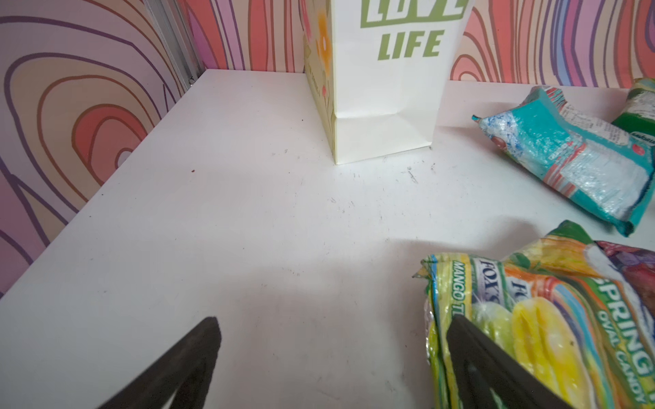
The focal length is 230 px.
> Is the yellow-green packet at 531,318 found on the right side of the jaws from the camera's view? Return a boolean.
True
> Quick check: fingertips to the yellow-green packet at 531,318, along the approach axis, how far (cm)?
Approx. 1.3 cm
